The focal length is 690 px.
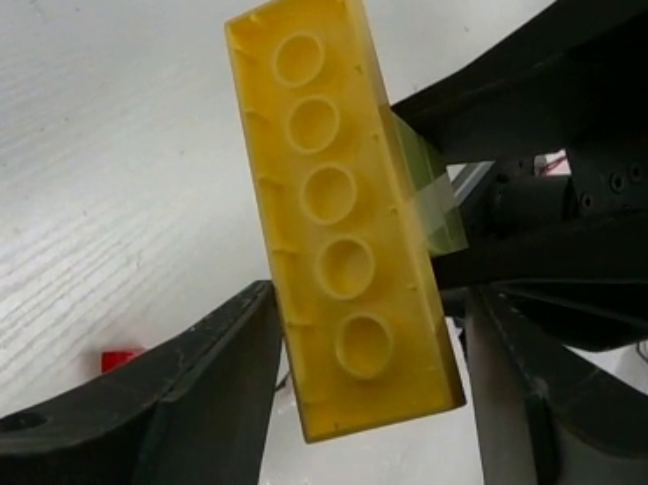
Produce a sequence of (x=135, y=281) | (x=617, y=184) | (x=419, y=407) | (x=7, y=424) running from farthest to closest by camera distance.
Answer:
(x=135, y=281) → (x=617, y=184) → (x=419, y=407) → (x=7, y=424)

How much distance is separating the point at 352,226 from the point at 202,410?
0.06m

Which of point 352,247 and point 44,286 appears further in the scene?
point 44,286

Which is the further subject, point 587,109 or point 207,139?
point 207,139

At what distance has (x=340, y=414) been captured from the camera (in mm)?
137

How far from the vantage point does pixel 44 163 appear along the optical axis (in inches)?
9.56

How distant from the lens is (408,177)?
0.483ft

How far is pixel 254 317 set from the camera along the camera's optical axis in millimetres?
126

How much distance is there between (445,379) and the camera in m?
0.13

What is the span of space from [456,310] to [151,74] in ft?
0.54

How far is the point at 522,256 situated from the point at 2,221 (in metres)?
0.17

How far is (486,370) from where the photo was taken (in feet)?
0.39

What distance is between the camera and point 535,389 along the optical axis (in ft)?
0.28

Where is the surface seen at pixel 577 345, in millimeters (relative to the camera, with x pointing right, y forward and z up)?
(66, 173, -27)

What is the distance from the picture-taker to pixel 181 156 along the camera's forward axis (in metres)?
0.29

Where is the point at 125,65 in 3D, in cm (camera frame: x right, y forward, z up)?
(-7.4, 26.5, 6.7)

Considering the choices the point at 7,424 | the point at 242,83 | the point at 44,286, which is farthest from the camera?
the point at 44,286

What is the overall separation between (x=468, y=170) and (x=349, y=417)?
0.38 m

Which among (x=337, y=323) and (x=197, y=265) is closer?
(x=337, y=323)

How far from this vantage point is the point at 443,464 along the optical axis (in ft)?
1.49

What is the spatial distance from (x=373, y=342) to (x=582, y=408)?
0.06 metres

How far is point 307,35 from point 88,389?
0.09 m

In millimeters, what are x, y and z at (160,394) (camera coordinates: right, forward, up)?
(-20, 88, -19)
